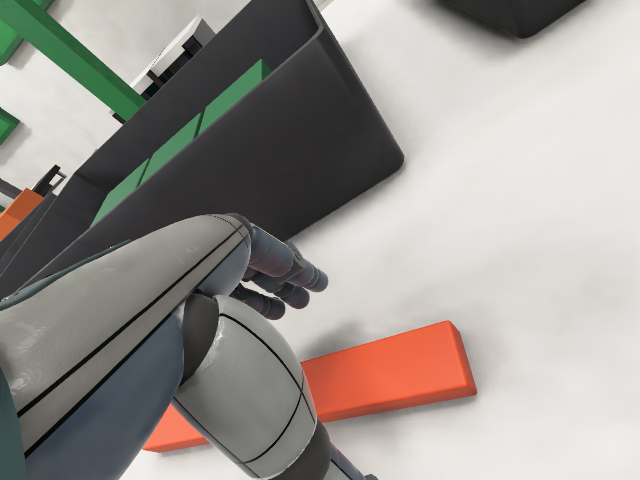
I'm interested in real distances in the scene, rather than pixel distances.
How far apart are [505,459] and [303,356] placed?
0.137m

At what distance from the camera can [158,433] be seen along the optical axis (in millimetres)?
269

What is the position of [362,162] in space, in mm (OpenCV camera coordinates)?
(36, -65, 285)

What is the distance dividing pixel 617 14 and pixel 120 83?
10.807 ft

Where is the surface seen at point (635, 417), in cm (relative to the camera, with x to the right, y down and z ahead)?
(12.5, 7.0, 13.4)

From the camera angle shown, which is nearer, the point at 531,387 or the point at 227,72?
the point at 531,387

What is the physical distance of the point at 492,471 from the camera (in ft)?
0.496

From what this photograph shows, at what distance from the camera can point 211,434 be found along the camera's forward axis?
0.079 meters

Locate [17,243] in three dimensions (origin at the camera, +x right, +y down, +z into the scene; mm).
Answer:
(-550, 6, 619)

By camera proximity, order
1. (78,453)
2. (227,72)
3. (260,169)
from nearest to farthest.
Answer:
(78,453) < (260,169) < (227,72)

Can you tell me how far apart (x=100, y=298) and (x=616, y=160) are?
0.253 metres

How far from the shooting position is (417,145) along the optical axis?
11.96 inches

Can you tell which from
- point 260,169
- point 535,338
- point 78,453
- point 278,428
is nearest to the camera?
point 78,453

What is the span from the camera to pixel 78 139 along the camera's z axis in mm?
4953

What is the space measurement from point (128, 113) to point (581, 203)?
3317 mm

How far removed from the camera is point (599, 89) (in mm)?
225

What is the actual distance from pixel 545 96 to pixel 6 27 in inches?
225.34

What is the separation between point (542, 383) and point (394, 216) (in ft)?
0.490

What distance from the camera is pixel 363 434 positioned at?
19.3 centimetres

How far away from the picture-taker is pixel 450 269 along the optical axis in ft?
0.714

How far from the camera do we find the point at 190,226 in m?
0.103

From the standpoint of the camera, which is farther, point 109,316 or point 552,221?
point 552,221

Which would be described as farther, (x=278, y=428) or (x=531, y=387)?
(x=531, y=387)
